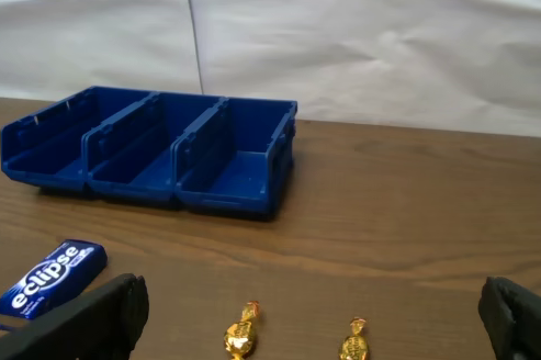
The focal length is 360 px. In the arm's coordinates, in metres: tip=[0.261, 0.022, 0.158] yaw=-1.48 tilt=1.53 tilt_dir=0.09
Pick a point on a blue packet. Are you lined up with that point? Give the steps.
Blue packet: at (59, 278)
Spot straight below the gripper: below the picture
Gap right in the picture ≈ -0.203 m
Gap up in the picture ≈ 0.123 m
Picture right, in the arm's axes = (cos(yaw), sin(yaw)) = (cos(-1.48), sin(-1.48)) = (0.091, -0.996)
Picture up, in the arm's axes = (-sin(yaw), cos(yaw)) = (0.996, 0.091)
Move = gap right × picture right + gap up × picture up = -0.203 × (0.091, -0.996) + 0.123 × (0.996, 0.091) = (0.104, 0.213) m
New position = tip + move = (0.261, 0.022) + (0.104, 0.213) = (0.365, 0.235) m
Distance to move = √(0.104² + 0.213²) = 0.237 m
Lined up (within 0.02 m)? 0.237 ≥ 0.02, so no
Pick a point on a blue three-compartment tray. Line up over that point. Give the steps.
Blue three-compartment tray: at (149, 147)
Spot straight below the gripper: below the picture
Gap right in the picture ≈ -0.227 m
Gap up in the picture ≈ 0.346 m
Picture right, in the arm's axes = (cos(yaw), sin(yaw)) = (cos(-1.48), sin(-1.48)) = (0.091, -0.996)
Picture up, in the arm's axes = (-sin(yaw), cos(yaw)) = (0.996, 0.091)
Move = gap right × picture right + gap up × picture up = -0.227 × (0.091, -0.996) + 0.346 × (0.996, 0.091) = (0.324, 0.258) m
New position = tip + move = (0.261, 0.022) + (0.324, 0.258) = (0.585, 0.280) m
Distance to move = √(0.324² + 0.258²) = 0.414 m
Lined up already (within 0.02 m)? 0.414 ≥ 0.02, so no
